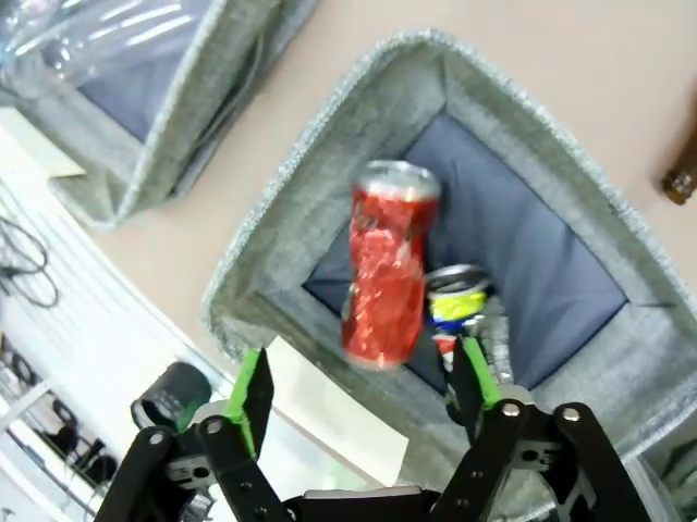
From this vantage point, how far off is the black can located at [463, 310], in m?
roughly 0.25 metres
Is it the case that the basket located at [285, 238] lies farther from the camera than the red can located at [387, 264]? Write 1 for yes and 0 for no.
1
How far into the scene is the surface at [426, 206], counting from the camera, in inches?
roughly 8 inches
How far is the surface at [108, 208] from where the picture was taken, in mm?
roughly 244 millimetres
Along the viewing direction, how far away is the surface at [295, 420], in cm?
roughly 24 centimetres
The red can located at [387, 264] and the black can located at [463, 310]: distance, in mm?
roughly 70 millimetres
